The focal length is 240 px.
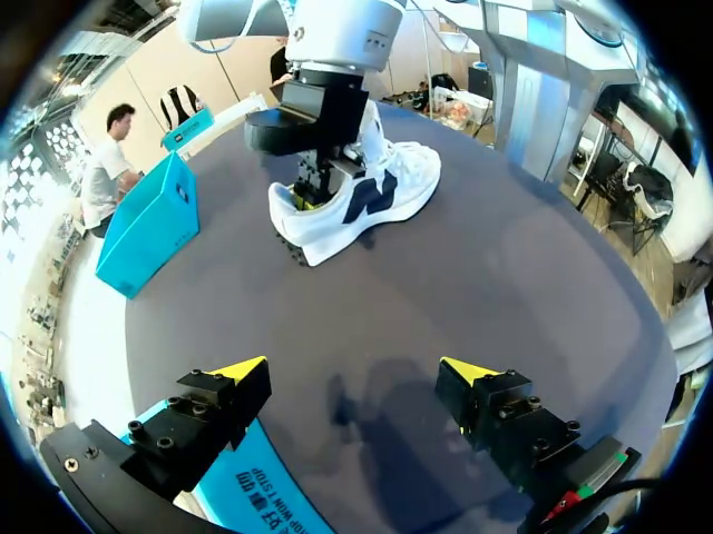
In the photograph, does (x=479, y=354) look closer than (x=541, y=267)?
Yes

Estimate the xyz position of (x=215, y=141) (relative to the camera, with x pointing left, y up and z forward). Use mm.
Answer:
(617, 576, 790)

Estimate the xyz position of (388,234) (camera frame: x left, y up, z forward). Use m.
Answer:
(-0.049, 0.056, 0.344)

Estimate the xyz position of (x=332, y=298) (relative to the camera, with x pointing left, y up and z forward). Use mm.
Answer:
(30, -35, 310)

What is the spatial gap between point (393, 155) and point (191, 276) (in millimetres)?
430

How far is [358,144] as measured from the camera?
0.771 ft

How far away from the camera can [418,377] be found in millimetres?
239

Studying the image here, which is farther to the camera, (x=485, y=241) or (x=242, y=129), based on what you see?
(x=242, y=129)

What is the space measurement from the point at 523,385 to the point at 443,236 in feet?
0.941

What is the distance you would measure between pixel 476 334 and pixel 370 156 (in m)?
0.253

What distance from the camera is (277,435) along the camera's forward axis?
0.229 meters

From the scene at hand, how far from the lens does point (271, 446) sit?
21.9 cm

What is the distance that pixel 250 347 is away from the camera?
0.295 metres

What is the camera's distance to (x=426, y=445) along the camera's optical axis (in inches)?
7.77

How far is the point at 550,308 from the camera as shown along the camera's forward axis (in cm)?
23.5

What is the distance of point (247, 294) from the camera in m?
0.341

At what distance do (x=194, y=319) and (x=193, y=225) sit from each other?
0.235 metres

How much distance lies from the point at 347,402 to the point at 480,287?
8.56 inches

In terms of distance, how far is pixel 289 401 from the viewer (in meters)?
0.250

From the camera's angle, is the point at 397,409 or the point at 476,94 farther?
the point at 476,94

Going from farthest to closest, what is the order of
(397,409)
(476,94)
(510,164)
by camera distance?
(476,94)
(510,164)
(397,409)

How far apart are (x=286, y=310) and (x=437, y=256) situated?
0.220m

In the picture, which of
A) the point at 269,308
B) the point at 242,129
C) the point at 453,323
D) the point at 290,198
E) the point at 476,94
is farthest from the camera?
the point at 476,94
